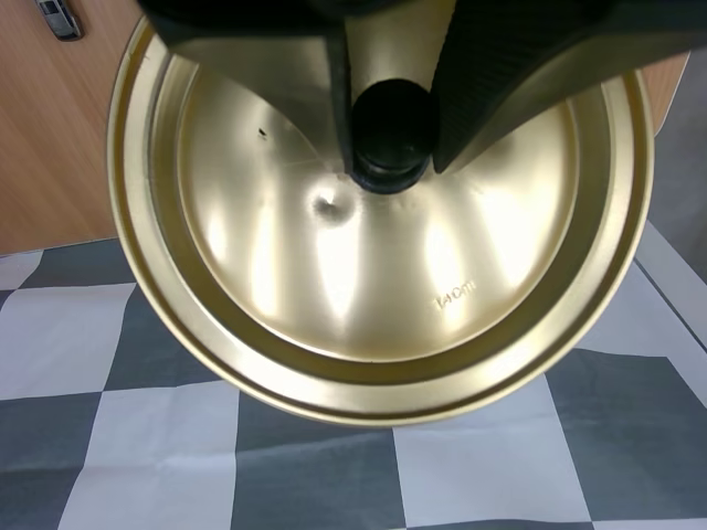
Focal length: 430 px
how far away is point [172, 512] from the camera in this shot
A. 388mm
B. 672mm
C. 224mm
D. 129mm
A
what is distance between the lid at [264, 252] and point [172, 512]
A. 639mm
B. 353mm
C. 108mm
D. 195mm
B
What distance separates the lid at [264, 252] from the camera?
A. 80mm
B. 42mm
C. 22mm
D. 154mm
D
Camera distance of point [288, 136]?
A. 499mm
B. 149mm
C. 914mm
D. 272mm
B
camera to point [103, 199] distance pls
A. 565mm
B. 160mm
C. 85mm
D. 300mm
A
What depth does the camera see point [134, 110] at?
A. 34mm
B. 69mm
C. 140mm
C
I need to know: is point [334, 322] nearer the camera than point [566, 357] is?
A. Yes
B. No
A
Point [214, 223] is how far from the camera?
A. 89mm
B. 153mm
B
